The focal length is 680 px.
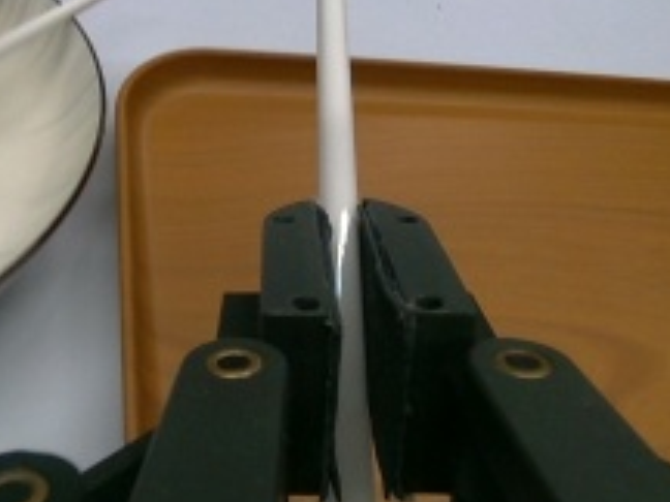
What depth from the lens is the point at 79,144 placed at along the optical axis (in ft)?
0.58

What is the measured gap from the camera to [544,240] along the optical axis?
23.5cm

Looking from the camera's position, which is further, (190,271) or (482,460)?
(190,271)

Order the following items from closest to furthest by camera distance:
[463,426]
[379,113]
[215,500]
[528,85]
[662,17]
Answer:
[215,500], [463,426], [379,113], [528,85], [662,17]

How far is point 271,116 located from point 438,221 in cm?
6.9

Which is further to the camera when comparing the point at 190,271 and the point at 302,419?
the point at 190,271

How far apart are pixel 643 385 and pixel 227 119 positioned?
154mm

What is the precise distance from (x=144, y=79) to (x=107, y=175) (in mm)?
37

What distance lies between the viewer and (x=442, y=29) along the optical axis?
1.009ft

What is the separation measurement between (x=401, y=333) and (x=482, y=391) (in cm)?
1.2

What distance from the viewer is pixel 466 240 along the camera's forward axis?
225 millimetres

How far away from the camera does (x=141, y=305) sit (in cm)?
17.4

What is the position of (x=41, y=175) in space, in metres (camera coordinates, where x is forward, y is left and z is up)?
(0.180, 0.082, 0.021)

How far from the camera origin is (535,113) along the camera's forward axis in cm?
28.2

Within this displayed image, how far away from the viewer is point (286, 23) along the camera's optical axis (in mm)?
278

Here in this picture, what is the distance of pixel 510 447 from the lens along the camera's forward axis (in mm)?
64

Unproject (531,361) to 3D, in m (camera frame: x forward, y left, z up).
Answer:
(0.075, -0.021, -0.012)
